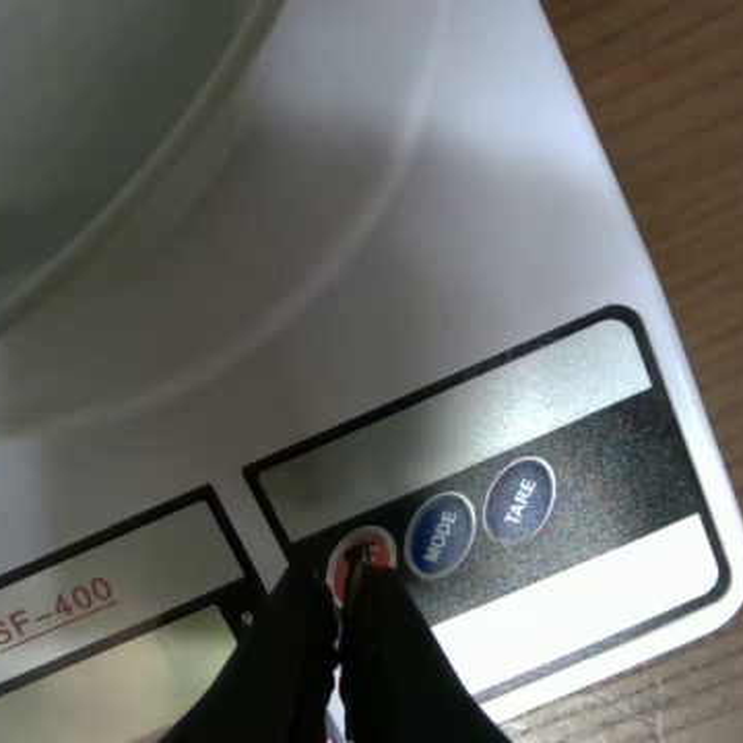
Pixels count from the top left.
Before I go further, how long is the TARE button at [519, 498] (centimetres)? Answer: 1.5 cm.
will need to grip the TARE button at [519, 498], how wide is it
I need it in centimetres. Answer: 1.1 cm.
Depth estimate for the scale at [372, 362], please. I need it in centimetres. Answer: 10.7 cm.
Work out how far the TARE button at [519, 498] is from the camera's viewpoint. I need it in centimetres. Answer: 11.1 cm.
